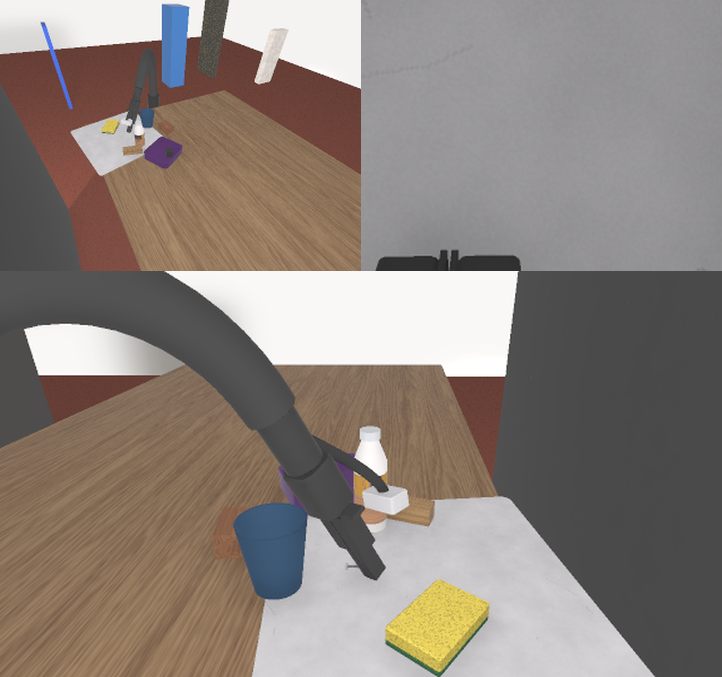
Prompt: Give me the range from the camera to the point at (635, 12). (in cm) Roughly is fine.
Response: 10

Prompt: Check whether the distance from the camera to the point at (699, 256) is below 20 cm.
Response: Yes.

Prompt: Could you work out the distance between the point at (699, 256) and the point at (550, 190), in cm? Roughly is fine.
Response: 4

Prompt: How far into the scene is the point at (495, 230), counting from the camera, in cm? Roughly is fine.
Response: 9

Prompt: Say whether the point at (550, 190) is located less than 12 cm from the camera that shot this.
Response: Yes.

